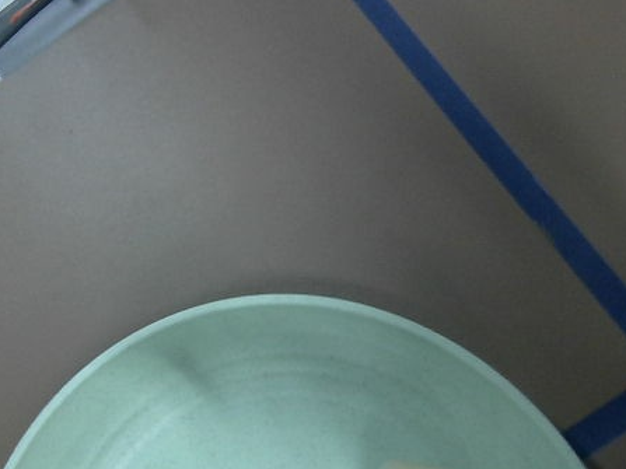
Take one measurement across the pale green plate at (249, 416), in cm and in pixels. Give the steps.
Real size: about 16.9 cm
Edges: (13, 455), (573, 455)
Size in the image = 573 - 13 = 560 px
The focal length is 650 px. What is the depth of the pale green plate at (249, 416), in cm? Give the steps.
Distance = focal length * real size / size in the image = 650 * 16.9 / 560 = 19.6 cm
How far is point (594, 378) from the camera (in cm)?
20.3
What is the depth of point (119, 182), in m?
0.252
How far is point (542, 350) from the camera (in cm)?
20.8
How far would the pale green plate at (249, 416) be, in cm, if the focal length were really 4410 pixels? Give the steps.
Distance = focal length * real size / size in the image = 4410 * 16.9 / 560 = 133.1 cm
